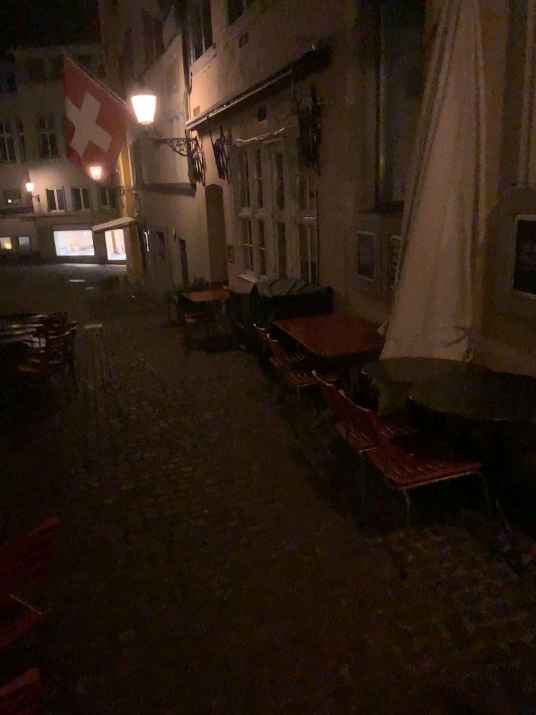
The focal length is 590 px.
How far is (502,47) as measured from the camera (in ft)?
10.5

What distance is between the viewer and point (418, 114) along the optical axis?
3.65 m

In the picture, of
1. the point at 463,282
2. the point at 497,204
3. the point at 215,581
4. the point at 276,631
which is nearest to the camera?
the point at 276,631

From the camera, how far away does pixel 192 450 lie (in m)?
4.48

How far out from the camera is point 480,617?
7.55ft

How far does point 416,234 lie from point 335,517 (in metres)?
1.77

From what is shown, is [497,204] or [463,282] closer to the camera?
[497,204]

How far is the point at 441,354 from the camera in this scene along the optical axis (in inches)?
149

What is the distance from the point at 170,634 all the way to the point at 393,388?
66.7 inches

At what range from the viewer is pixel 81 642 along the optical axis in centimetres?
236

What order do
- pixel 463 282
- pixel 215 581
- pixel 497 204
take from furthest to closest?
1. pixel 463 282
2. pixel 497 204
3. pixel 215 581

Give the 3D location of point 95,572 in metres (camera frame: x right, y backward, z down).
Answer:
(-0.84, -2.89, 1.09)

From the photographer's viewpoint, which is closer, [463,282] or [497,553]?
[497,553]

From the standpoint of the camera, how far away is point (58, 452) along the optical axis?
4.57 meters

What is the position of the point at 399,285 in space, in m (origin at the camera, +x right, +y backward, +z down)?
(0.81, -3.65, -0.40)

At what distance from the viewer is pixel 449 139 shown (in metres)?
3.55

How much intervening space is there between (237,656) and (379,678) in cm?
52

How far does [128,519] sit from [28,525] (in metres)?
0.59

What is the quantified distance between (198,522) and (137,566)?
50cm

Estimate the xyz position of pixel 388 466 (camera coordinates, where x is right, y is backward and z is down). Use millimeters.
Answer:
(562, -2754, 541)

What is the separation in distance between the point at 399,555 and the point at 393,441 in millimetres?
593

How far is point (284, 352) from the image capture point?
4.62 m

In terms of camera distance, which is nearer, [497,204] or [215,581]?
[215,581]
